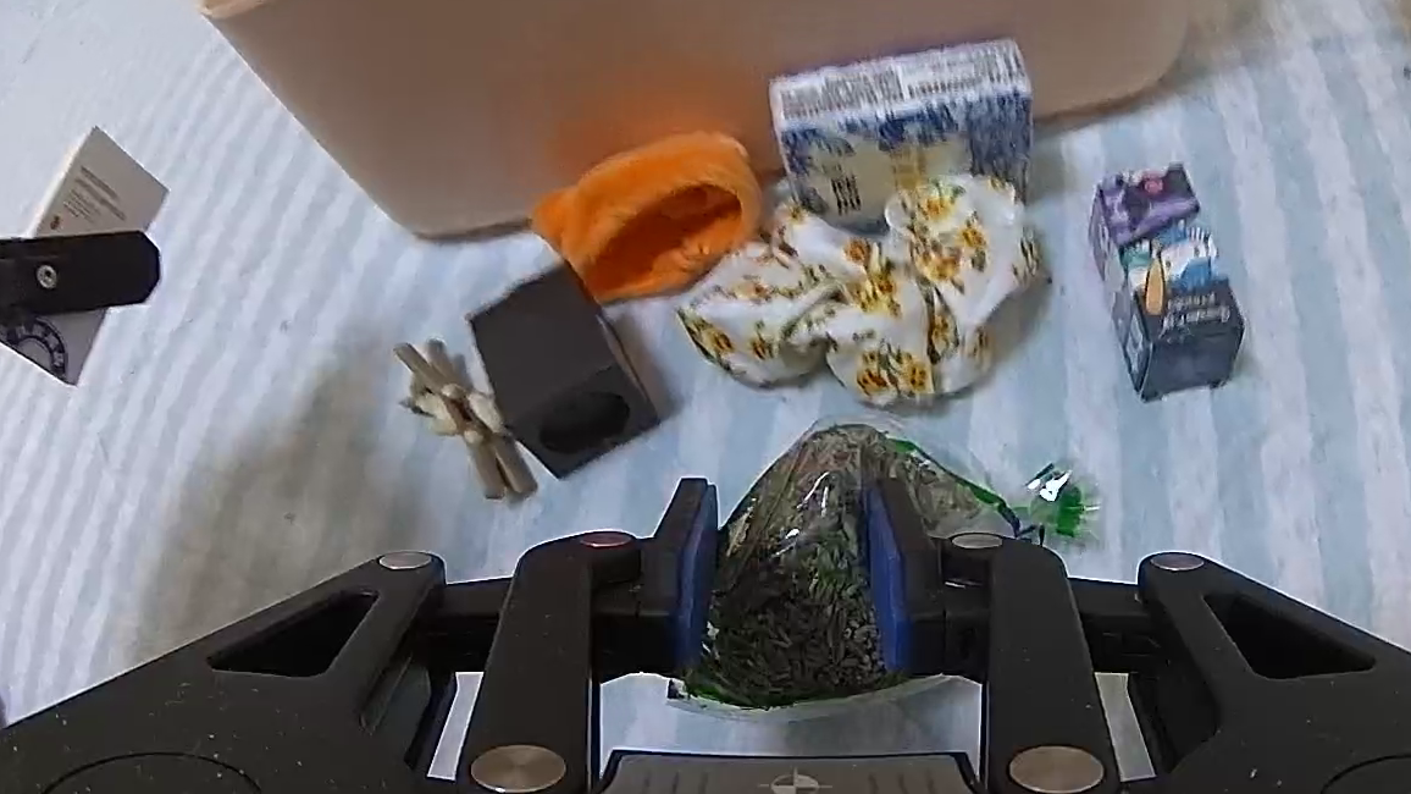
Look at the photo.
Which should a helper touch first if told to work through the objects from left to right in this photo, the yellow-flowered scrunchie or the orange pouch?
The orange pouch
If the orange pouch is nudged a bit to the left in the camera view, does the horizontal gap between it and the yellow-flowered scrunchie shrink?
No
